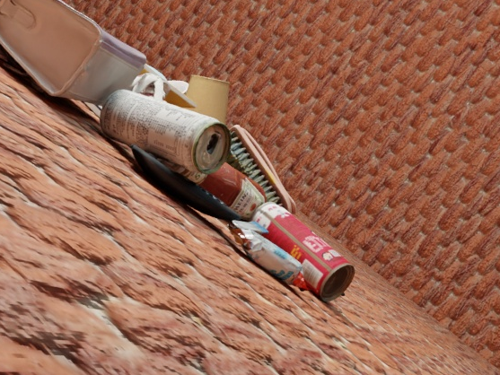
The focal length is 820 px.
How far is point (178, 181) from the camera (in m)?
0.832
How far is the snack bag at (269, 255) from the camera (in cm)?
83.2
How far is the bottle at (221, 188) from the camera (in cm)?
96.9
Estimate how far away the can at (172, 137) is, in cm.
86.7
